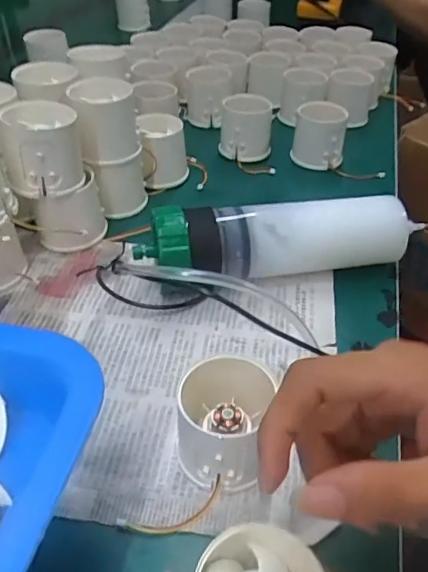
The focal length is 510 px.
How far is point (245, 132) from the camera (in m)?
0.507
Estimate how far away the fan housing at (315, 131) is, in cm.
52.8
